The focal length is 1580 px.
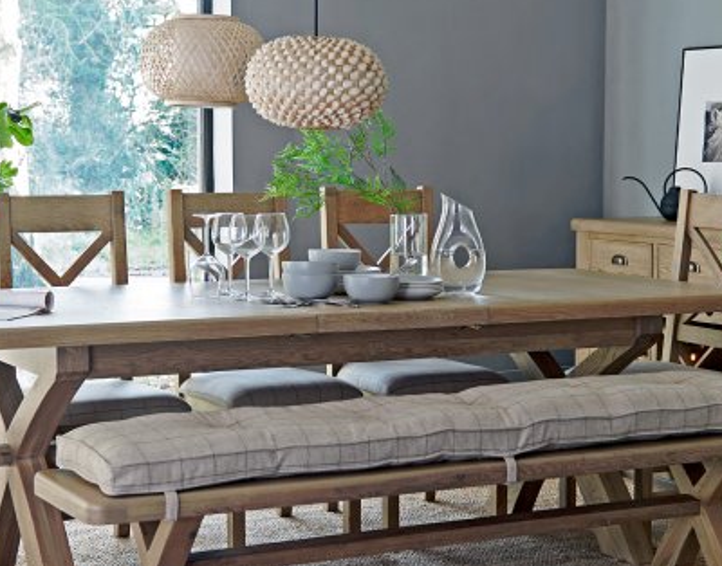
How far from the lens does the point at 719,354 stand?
5590 mm

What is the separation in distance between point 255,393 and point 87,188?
86.9 inches

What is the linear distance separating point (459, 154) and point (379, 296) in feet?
9.75

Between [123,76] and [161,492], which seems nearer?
[161,492]

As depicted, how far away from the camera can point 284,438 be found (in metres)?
3.12

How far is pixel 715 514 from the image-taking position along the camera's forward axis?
3.70m

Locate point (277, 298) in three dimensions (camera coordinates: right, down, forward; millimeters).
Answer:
(-202, 37, 3790)

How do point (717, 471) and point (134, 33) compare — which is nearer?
point (717, 471)

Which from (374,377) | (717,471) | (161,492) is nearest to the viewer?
(161,492)

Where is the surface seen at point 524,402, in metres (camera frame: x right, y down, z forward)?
(0.35, 0.26, 3.41)

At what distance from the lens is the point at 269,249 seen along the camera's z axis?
3.85m

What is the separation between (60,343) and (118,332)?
0.13 meters

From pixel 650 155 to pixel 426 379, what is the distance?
2654 millimetres

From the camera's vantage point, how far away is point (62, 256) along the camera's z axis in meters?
5.98

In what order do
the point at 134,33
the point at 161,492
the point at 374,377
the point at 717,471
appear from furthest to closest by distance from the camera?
the point at 134,33 > the point at 374,377 > the point at 717,471 > the point at 161,492

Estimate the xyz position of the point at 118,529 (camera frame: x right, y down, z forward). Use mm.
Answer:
(-677, 687, 4377)

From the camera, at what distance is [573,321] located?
13.0 ft

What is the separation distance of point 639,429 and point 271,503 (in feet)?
2.95

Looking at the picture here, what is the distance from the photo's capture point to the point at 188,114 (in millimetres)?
6213

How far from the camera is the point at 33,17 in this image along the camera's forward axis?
231 inches

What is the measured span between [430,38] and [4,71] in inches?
69.7

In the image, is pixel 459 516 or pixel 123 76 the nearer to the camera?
pixel 459 516

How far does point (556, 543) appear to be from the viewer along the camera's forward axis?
14.1 ft
